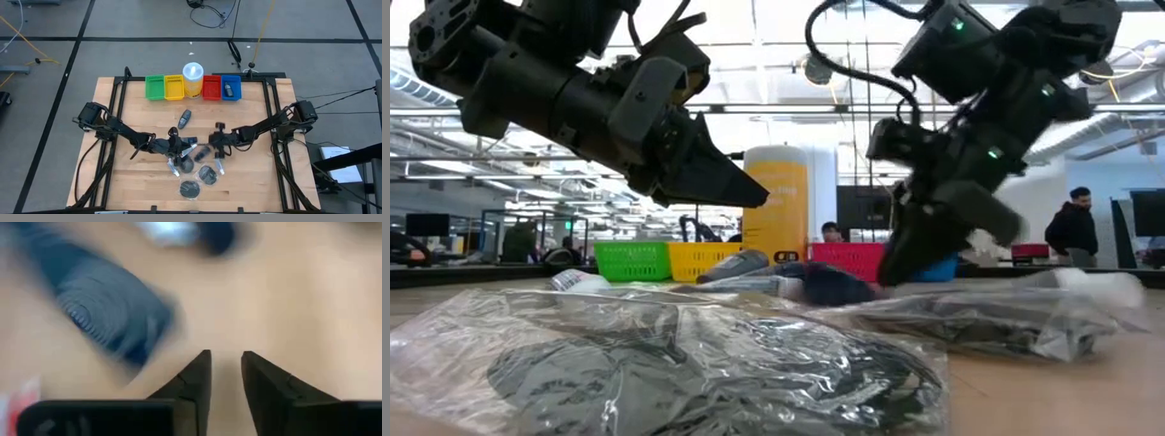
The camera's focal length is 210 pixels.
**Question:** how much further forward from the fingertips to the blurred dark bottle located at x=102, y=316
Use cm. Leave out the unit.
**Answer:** 1.6

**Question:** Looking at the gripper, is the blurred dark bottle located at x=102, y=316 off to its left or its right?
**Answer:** left

